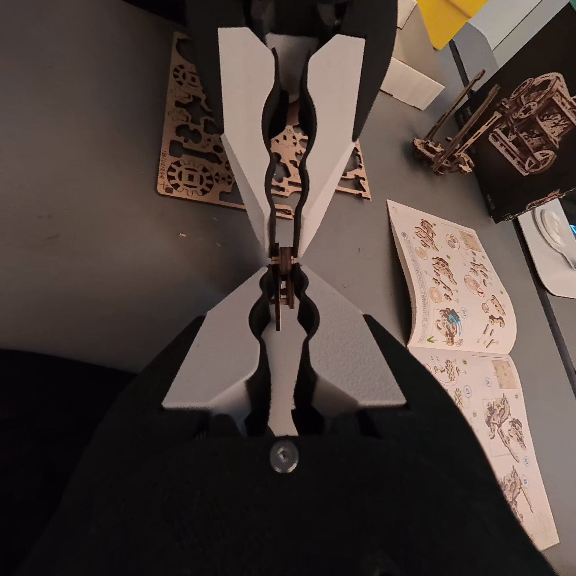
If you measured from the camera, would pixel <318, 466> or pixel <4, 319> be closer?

Pixel <318, 466>.

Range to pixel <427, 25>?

~39 cm.

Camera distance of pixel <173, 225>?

~16 cm.

